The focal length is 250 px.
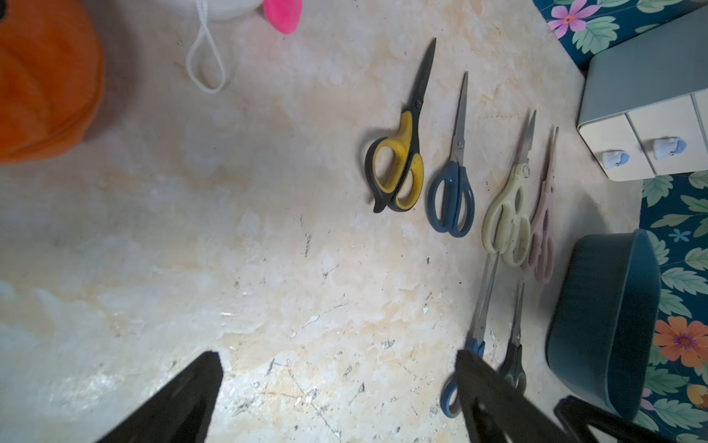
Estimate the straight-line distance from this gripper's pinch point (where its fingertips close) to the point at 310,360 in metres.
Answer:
0.110

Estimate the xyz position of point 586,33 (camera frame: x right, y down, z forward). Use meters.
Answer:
(0.385, -0.281, 0.390)

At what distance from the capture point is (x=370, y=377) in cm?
21.6

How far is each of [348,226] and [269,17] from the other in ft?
0.458

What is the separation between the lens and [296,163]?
0.185 meters

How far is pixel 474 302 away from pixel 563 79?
0.364m

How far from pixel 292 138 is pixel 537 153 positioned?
353mm

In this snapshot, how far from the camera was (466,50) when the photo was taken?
10.82 inches

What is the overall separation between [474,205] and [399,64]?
15.5 centimetres

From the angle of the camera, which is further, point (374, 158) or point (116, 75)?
point (374, 158)

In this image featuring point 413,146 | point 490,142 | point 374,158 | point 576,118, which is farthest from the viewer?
point 576,118

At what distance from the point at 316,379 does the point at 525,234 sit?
299 mm

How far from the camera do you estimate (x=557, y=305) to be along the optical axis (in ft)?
1.236

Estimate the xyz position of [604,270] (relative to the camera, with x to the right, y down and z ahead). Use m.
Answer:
(0.369, 0.062, 0.347)

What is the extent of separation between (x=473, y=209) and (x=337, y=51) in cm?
19.8

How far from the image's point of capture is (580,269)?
37.4 cm

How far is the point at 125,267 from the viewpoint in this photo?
139mm

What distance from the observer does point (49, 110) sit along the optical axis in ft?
0.314

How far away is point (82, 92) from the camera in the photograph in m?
0.103

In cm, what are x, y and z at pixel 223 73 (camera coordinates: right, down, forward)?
(-7.8, -9.2, 16.1)

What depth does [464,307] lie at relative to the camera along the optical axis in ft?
0.904

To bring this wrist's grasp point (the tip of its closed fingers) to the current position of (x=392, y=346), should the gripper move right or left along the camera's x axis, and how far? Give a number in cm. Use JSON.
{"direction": "right", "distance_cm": 4.6}

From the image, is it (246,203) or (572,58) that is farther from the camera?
(572,58)

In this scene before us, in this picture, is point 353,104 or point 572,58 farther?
point 572,58

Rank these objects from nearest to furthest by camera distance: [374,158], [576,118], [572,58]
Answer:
1. [374,158]
2. [576,118]
3. [572,58]

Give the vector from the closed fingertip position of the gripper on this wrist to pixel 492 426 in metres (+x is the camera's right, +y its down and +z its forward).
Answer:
(0.049, 0.011, -0.015)

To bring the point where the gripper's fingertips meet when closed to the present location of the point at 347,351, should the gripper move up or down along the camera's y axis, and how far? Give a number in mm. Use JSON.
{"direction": "down", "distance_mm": 49}
